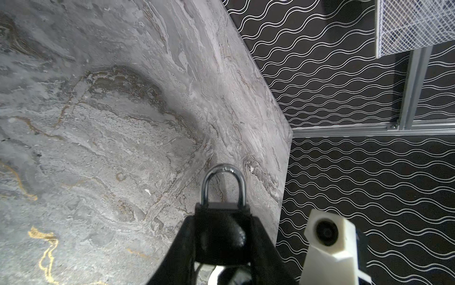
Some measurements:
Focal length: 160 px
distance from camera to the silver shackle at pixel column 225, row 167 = 90 millimetres
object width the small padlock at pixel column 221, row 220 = 31 millimetres
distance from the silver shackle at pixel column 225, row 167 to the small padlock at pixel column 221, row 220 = 26 millimetres
